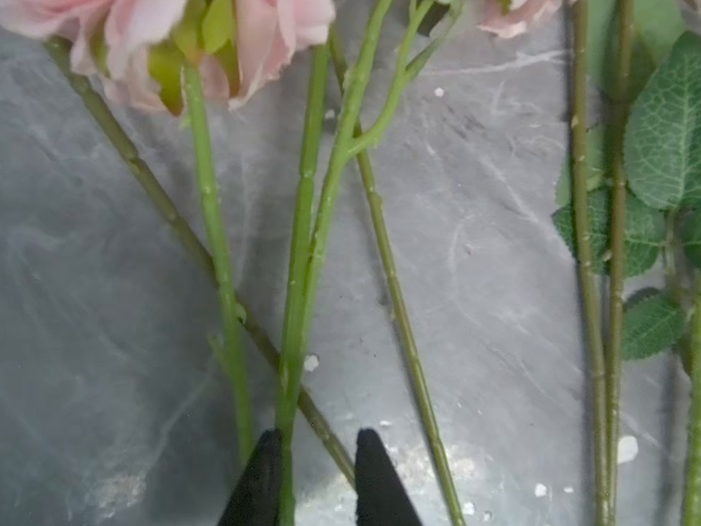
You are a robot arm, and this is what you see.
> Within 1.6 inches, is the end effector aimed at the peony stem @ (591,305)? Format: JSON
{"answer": false}
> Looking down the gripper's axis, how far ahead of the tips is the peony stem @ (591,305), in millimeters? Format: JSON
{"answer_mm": 50}
